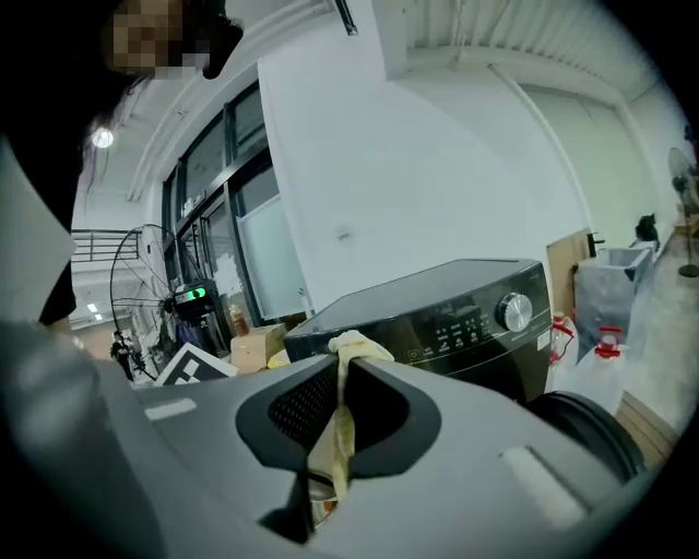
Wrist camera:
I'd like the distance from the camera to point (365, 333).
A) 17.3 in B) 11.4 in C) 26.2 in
B
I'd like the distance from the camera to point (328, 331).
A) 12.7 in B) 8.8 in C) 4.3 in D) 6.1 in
A
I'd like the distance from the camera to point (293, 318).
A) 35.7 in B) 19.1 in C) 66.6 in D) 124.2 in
C
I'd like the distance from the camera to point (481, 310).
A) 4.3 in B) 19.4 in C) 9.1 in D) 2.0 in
C
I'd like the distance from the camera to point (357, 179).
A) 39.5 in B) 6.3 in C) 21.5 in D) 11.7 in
A
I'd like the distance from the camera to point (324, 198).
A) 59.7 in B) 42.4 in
B
